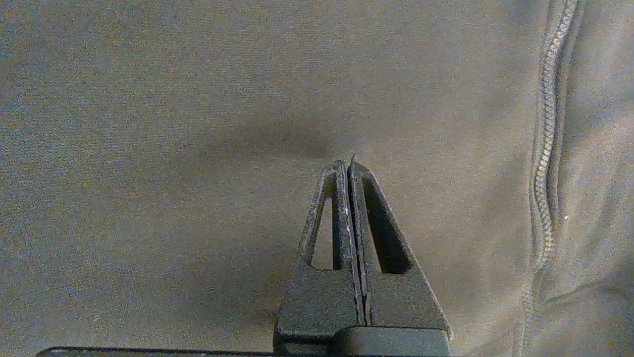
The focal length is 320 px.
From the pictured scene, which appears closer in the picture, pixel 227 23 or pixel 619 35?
pixel 227 23

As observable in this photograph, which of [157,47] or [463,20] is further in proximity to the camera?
[463,20]

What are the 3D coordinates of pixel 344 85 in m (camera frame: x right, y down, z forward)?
(0.012, -0.042, 0.137)

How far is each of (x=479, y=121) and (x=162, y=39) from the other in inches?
6.23

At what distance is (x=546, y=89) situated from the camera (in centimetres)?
19.0

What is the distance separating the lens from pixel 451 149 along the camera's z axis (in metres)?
0.173

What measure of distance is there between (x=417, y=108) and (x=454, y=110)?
2.5cm

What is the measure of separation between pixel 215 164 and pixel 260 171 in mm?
18

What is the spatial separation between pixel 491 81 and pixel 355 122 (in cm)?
8.8

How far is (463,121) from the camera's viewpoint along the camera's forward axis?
0.172 m

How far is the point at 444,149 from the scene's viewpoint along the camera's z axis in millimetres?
171

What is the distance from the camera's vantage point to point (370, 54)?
0.455 feet

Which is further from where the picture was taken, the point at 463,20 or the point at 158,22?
the point at 463,20

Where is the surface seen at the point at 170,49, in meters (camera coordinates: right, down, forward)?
(-0.050, -0.045, 0.108)

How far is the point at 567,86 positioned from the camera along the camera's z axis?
0.648 feet

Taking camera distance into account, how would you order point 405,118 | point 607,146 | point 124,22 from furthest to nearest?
point 607,146 > point 405,118 > point 124,22

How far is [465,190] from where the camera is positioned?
0.596 feet

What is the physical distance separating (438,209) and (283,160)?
95 mm

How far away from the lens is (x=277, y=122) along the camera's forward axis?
127 millimetres

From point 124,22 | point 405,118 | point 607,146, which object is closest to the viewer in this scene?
point 124,22

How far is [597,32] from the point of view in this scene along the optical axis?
19.4 centimetres

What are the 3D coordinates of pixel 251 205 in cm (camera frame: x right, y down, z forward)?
(-2.7, 0.9, 13.0)

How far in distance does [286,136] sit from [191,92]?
0.126 ft
